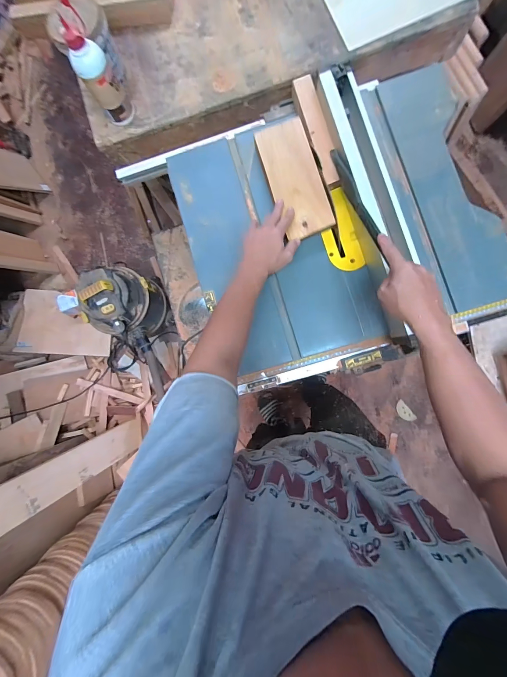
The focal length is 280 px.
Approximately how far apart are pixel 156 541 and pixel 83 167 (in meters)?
2.260

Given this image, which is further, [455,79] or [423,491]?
[423,491]

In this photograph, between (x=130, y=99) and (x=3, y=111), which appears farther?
(x=3, y=111)

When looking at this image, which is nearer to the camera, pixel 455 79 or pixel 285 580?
pixel 285 580

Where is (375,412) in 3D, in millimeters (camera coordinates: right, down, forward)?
(659, 398, 1492)

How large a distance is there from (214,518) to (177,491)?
0.035 meters

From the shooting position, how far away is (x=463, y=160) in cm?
152.9

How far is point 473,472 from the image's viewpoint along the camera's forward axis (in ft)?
1.115

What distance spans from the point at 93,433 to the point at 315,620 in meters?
1.697

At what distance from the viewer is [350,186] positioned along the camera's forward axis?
0.565 meters

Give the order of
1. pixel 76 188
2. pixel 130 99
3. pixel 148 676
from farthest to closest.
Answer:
pixel 76 188 > pixel 130 99 > pixel 148 676

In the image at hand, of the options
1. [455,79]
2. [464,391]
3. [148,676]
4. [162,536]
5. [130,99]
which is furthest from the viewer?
[455,79]

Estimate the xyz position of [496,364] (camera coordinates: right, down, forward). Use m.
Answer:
(0.887, 0.095, 1.005)

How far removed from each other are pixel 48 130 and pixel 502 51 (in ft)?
8.773

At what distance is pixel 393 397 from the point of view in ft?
4.817

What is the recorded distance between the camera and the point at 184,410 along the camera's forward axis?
0.951ft

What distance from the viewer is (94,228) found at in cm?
168.1

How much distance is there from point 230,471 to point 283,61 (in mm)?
943

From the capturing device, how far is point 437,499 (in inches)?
52.47

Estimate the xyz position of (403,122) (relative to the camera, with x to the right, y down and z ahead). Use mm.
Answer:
(348, -503, 641)

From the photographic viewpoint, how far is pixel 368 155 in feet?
1.920

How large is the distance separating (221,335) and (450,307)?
0.530m

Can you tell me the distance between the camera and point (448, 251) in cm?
60.4
